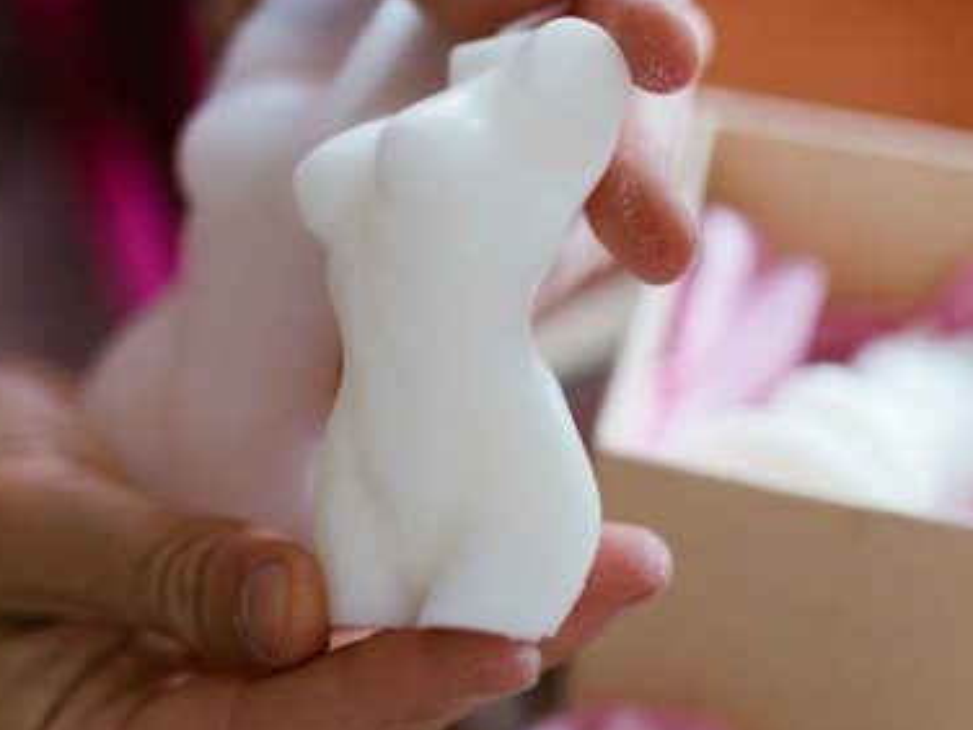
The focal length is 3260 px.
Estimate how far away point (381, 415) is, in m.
0.509
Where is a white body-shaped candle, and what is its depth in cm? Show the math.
Pixel: (459, 340)
Endpoints: (433, 625), (490, 45)
Size in pixels = √((490 − 433)² + (625 − 45)²) = 583 px
Physical size ≈ 9.0 cm
Distance from the camera = focal length × physical size / size in pixels = 3260 × 9.0 / 583 = 50.3 cm
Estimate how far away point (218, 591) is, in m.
0.546
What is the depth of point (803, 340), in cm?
68.3
